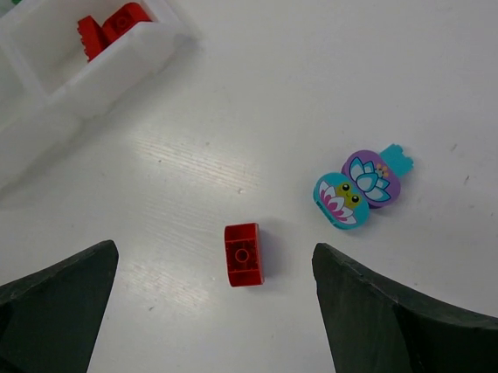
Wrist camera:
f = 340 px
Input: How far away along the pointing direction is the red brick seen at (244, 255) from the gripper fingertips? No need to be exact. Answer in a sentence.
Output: Ignoring sideways offset, the red brick seen at (244, 255) is ahead of the fingertips along the gripper's pointing direction by 0.10 m.
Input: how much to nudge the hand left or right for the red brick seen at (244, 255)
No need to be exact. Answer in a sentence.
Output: Measured sideways from the fingers, the position of the red brick seen at (244, 255) is 0.02 m to the right.
